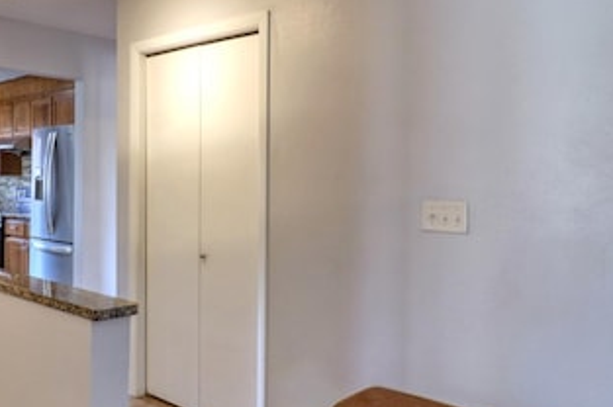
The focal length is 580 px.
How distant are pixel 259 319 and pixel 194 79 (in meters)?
1.31

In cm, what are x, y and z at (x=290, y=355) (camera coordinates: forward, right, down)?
(271, -9, 69)

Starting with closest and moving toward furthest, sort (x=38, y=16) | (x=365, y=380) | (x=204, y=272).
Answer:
1. (x=365, y=380)
2. (x=204, y=272)
3. (x=38, y=16)

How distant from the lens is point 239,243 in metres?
2.92

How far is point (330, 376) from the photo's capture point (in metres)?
2.59

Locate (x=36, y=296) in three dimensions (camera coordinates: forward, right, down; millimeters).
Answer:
(1615, -811, 282)

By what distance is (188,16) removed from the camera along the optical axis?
3018mm

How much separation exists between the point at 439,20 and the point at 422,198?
0.67 meters

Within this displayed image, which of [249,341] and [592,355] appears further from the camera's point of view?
[249,341]

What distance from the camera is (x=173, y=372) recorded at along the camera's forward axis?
10.6ft

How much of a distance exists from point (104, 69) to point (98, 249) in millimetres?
1470

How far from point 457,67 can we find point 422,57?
14cm

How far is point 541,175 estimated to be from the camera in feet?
7.03

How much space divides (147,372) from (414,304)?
178 cm

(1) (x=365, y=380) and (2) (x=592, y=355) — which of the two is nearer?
(2) (x=592, y=355)

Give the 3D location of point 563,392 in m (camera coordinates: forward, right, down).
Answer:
(2.13, 0.80, 0.61)

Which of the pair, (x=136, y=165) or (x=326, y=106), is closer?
(x=326, y=106)

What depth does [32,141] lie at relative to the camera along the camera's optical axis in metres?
4.63

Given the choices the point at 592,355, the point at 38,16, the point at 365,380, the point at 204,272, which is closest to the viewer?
the point at 592,355

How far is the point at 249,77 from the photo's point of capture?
9.33 feet

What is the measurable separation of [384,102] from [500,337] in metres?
0.96

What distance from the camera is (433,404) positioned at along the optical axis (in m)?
2.28

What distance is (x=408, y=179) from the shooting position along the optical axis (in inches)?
93.9
